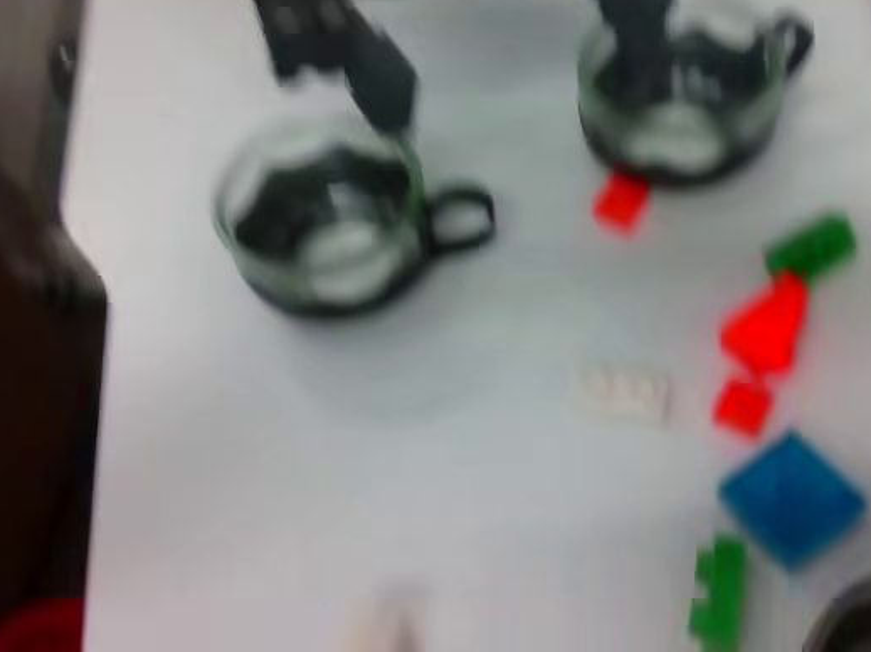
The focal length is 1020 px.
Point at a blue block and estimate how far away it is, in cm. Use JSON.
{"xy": [787, 496], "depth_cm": 31.4}
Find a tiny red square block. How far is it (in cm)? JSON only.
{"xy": [742, 409], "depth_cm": 33.6}
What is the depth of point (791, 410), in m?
0.341
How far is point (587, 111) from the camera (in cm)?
38.3
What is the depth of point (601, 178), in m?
0.409
